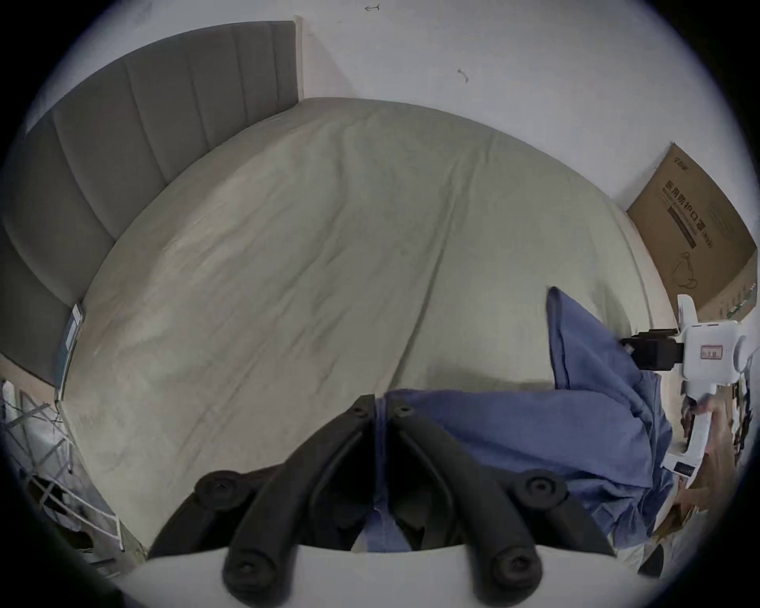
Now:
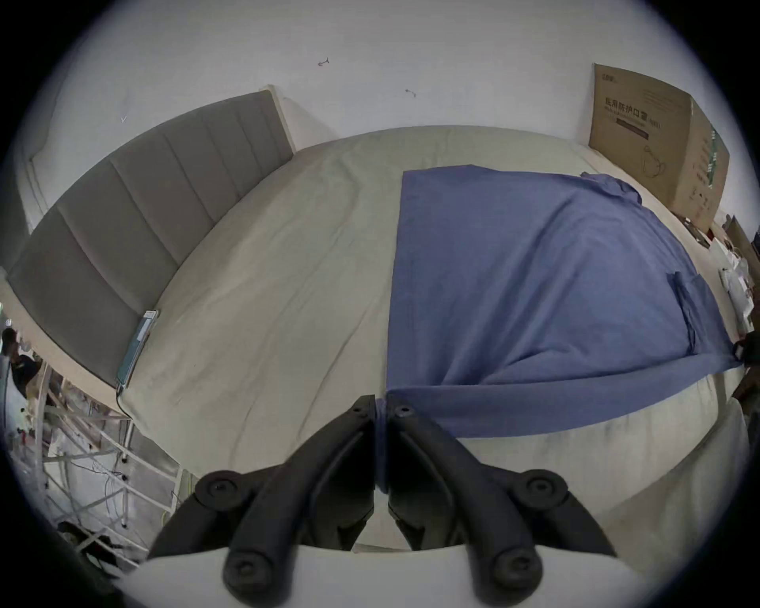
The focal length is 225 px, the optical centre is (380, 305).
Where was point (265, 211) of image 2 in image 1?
[213, 194]
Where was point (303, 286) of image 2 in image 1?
[212, 403]
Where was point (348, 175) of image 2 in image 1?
[337, 167]
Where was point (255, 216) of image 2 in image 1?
[201, 197]
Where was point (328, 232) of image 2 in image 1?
[264, 293]
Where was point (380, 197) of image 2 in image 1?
[364, 240]
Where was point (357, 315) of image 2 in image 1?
hidden
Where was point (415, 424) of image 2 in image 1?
on the gripper
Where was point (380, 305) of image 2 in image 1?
hidden
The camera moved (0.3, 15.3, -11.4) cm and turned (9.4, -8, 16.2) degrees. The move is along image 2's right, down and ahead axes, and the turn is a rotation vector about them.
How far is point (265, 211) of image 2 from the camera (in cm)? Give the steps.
Same point in image 1: (213, 194)
Lens distortion: too large to triangulate
Estimated depth: about 42.4 cm
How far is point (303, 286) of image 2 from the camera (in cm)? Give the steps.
Same point in image 1: (212, 403)
Lens distortion: too large to triangulate
Estimated depth: about 24.7 cm
